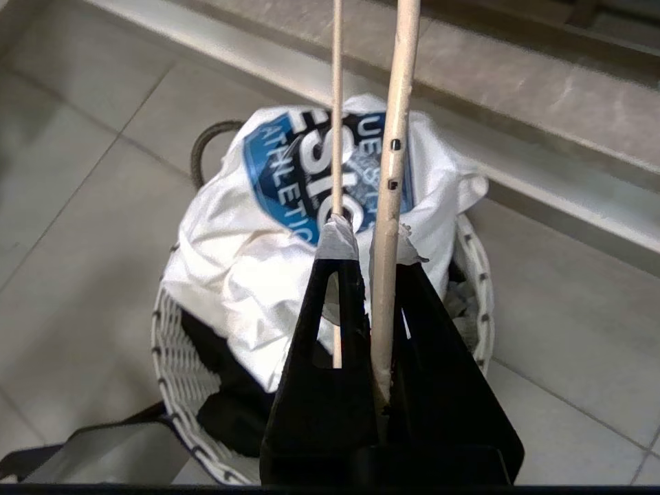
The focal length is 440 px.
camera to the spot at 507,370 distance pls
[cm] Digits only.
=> 70.4
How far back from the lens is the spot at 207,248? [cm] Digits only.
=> 40.4
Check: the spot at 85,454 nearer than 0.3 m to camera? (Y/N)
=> N
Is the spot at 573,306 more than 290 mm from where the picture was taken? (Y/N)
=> Y
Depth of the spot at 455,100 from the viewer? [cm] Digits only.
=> 56.8
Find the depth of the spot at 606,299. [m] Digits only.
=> 0.690
